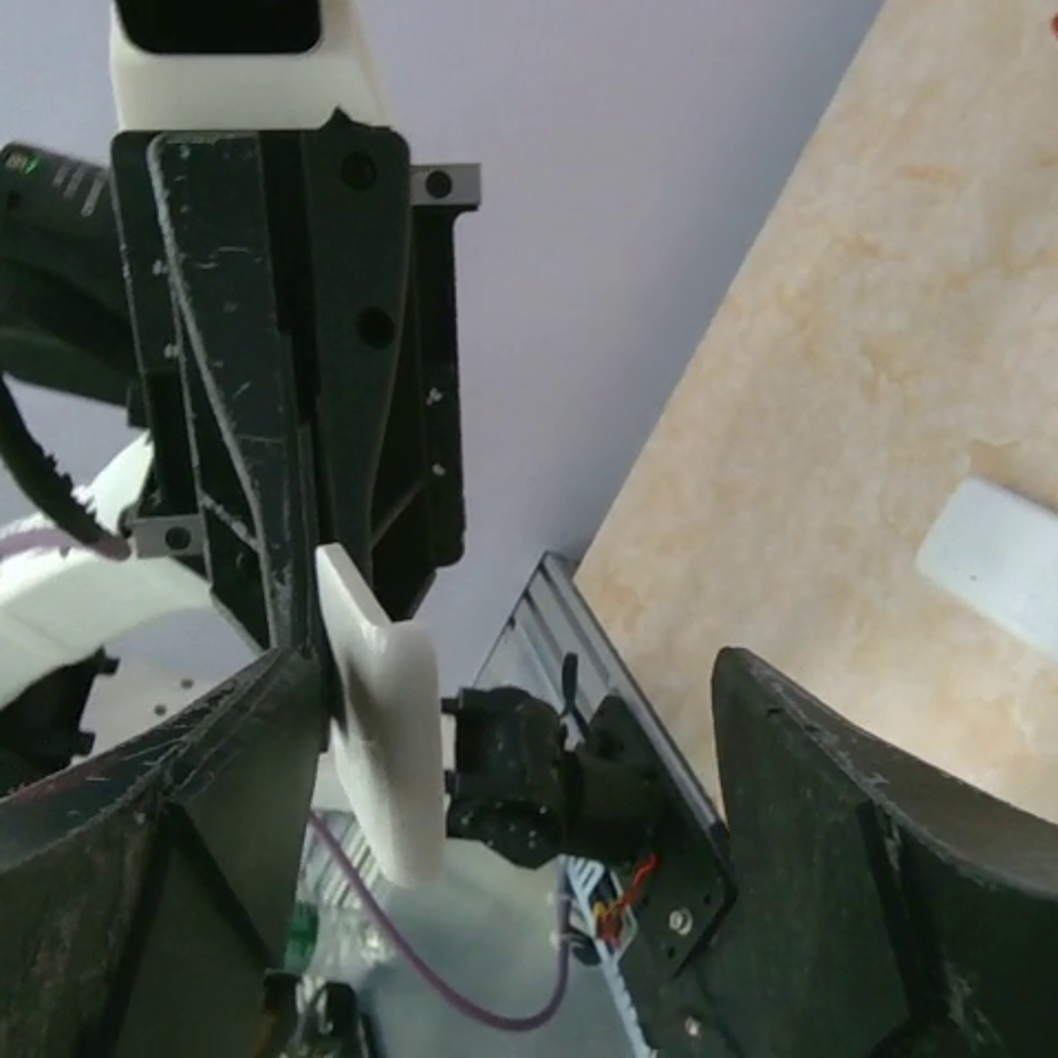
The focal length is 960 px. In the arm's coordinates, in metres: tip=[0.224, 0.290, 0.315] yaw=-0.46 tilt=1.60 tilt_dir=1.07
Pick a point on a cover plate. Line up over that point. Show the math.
Cover plate: pixel (384, 715)
Spot straight below the gripper: (510, 666)
Offset right in the image ≈ -0.009 m
Offset up in the image ≈ -0.010 m
Image right, in the arm's axes = (cos(yaw), sin(yaw)) = (cos(-0.46), sin(-0.46)) = (0.896, -0.444)
Image up, in the arm's axes = (-sin(yaw), cos(yaw)) = (0.444, 0.896)
Move = offset right * image right + offset up * image up = -0.009 * (0.896, -0.444) + (-0.010) * (0.444, 0.896) = (-0.013, -0.005) m
New position = tip + move = (0.224, 0.290) + (-0.013, -0.005) = (0.211, 0.285) m
Distance to move = sqrt((-0.013)^2 + (-0.005)^2) = 0.014 m
Lined up to begin with (within 0.02 m)? 0.014 < 0.02, so yes
